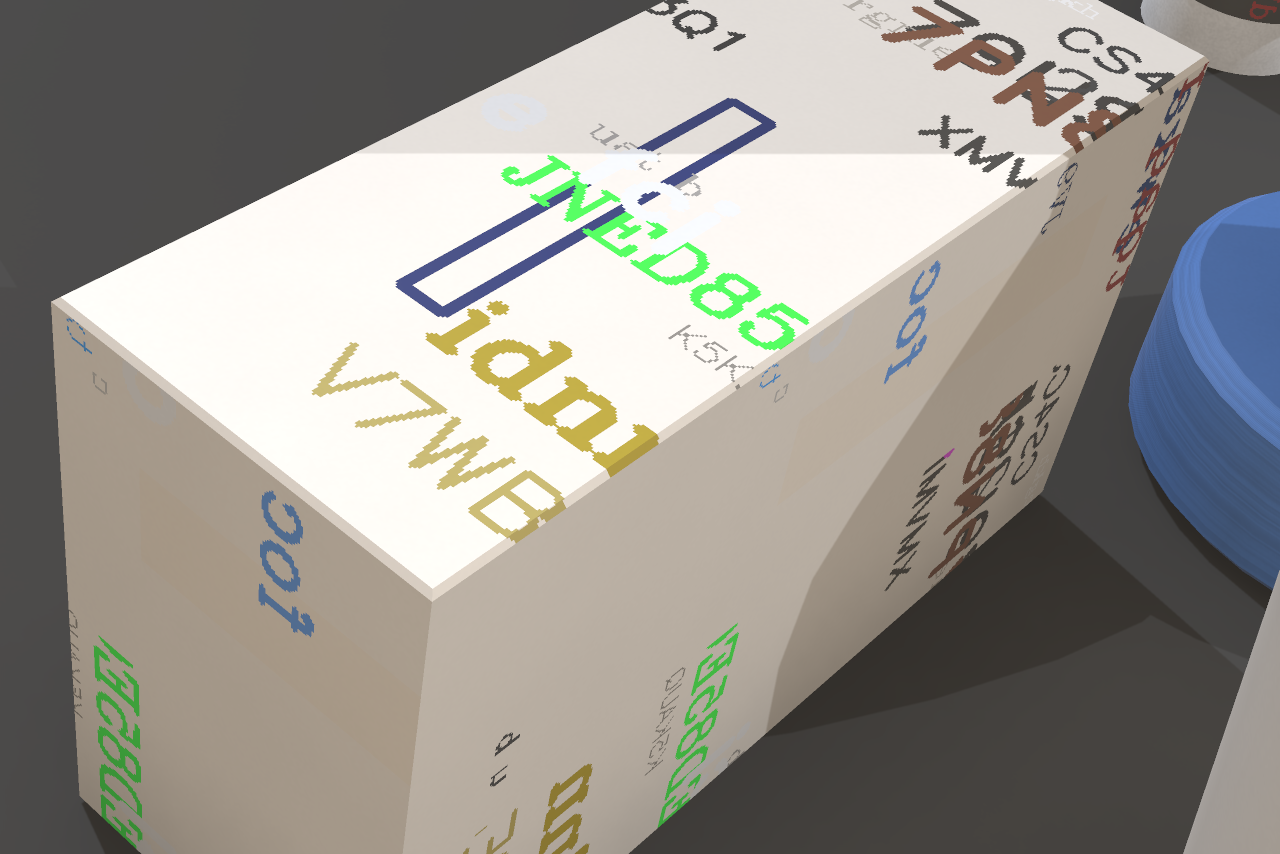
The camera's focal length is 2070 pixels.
Q1. How much extra depth does point column 1131, row 177 have over the box at column 587, row 418?
A1. 85 mm.

Q2. How much extra depth does point column 818, row 558 have over point column 424, row 486?
A2. 79 mm.

Q3. Camera-to-point column 547, row 838 range?
A3. 283 mm.

Q4. For this photo, is point column 1269, row 283 or point column 515, row 782 closer to the camera?
A4. Point column 515, row 782.

Q5. Give an estimate of the distance between point column 1131, row 177 and point column 424, row 486.
A5. 147 mm.

